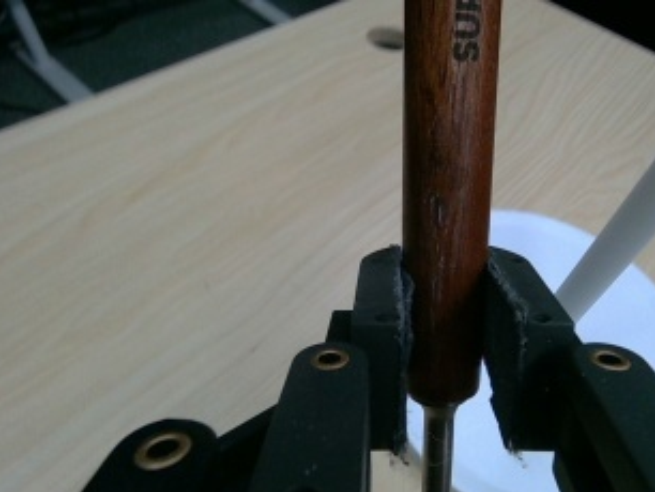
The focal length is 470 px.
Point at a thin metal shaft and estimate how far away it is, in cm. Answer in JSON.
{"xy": [439, 413], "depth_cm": 9.6}
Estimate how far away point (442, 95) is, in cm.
8.1
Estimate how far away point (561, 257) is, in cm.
32.9
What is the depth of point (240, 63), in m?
0.44
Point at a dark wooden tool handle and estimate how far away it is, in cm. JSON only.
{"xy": [452, 26], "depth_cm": 7.8}
